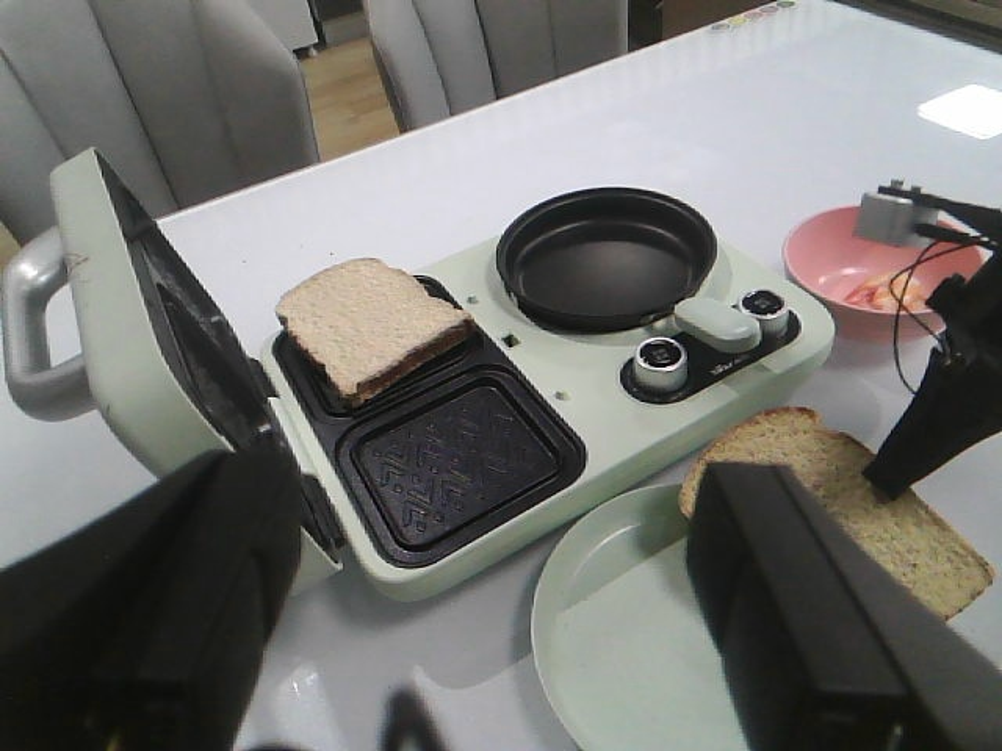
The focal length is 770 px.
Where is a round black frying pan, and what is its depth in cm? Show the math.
Location: (600, 258)
Edge pixels: (497, 259), (714, 259)
Size in pixels = 714 - 497 = 217 px
Actual size ≈ 16.4 cm
Distance from the camera = focal length * actual size / size in pixels = 770 * 16.4 / 217 = 58.2 cm
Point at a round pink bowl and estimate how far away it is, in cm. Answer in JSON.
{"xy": [830, 262], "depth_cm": 62.1}
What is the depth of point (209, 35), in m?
1.174
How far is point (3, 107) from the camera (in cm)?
109.5
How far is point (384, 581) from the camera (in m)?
0.420
